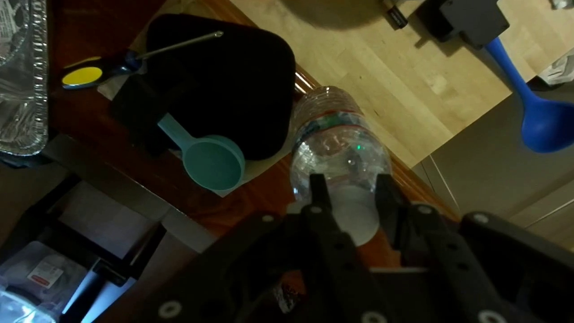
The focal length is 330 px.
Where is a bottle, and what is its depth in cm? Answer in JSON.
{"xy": [339, 151], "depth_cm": 18.6}
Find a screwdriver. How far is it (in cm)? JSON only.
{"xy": [92, 71], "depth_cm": 34.9}
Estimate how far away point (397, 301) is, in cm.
8.5
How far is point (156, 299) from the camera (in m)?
0.08
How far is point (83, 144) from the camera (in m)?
0.42
